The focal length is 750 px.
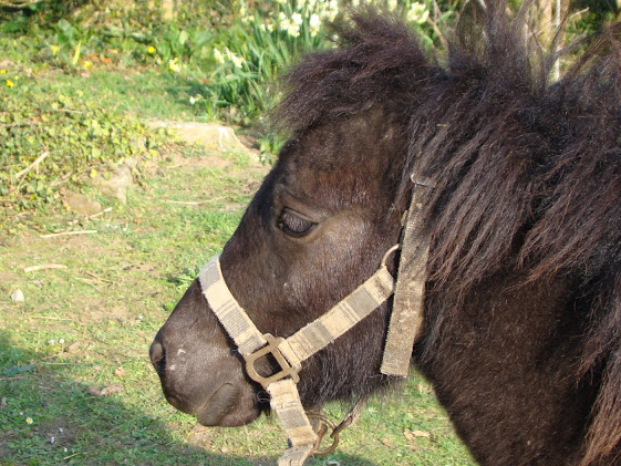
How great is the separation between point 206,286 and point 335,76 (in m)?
0.67

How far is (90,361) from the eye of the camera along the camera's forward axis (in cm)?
415

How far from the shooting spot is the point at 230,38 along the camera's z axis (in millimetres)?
9008

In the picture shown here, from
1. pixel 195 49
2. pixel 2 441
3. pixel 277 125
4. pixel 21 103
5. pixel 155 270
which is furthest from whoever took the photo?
pixel 195 49

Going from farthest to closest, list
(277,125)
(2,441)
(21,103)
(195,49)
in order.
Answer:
(195,49), (21,103), (2,441), (277,125)

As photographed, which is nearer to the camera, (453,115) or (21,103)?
(453,115)

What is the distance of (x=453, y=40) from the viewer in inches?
79.7

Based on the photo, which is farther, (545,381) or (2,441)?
(2,441)

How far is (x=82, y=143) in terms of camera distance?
6.16m

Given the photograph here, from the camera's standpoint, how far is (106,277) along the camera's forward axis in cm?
510

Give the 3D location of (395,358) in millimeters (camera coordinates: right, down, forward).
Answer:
(208, 306, 1837)

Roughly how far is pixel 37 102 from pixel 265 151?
2128 mm

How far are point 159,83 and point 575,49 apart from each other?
757 centimetres

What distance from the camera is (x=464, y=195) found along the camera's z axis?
1720mm

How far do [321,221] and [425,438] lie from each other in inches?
89.7

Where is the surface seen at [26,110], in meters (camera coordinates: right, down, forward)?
(-2.32, -1.00, 6.09)

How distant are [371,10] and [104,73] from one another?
770 cm

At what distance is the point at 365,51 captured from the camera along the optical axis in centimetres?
199

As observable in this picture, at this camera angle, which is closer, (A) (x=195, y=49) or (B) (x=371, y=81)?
(B) (x=371, y=81)

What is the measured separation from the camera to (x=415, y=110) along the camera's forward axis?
1.86 m

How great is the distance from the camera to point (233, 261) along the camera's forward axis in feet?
6.72

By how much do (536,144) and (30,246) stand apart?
14.8 feet

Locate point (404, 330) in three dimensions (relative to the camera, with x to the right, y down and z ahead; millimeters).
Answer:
(228, 236, 1820)
